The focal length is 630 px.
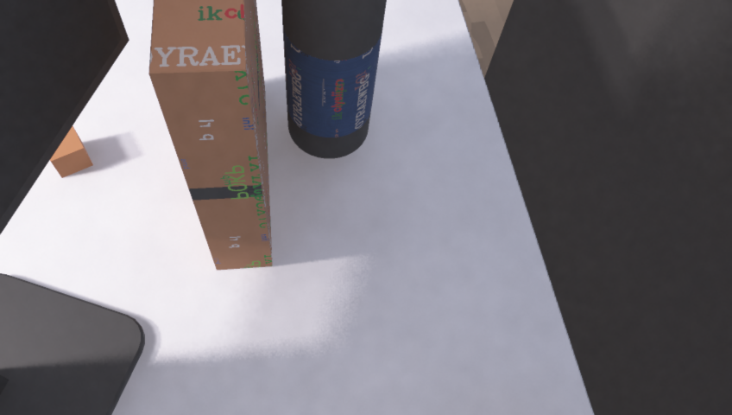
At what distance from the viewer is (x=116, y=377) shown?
21.23 inches

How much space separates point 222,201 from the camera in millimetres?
483

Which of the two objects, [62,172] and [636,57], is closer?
[62,172]

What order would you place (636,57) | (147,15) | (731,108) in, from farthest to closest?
1. (636,57)
2. (731,108)
3. (147,15)

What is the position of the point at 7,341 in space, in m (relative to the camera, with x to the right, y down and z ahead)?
(-0.310, 0.115, 0.546)

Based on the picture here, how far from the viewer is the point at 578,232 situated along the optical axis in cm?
122.7

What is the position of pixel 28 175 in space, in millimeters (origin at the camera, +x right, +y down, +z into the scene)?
(-243, -23, 454)

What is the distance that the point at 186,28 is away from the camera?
1.195ft

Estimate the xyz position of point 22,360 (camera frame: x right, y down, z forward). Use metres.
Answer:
(-0.293, 0.130, 0.540)

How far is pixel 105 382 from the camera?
1.760ft

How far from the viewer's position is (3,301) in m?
0.562

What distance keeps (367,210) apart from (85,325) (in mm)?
283

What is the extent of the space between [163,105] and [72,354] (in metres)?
0.286

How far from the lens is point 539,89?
4.333 ft

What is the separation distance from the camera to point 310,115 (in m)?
0.608

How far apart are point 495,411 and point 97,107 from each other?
20.00 inches

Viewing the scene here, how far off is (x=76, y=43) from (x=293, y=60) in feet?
0.576

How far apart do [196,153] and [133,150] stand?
0.877 ft

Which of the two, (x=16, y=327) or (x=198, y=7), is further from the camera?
(x=16, y=327)

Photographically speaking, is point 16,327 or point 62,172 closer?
point 16,327

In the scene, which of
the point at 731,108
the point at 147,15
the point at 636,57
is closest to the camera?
the point at 147,15

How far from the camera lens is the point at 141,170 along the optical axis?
645mm

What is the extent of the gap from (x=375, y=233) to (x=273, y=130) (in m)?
0.163
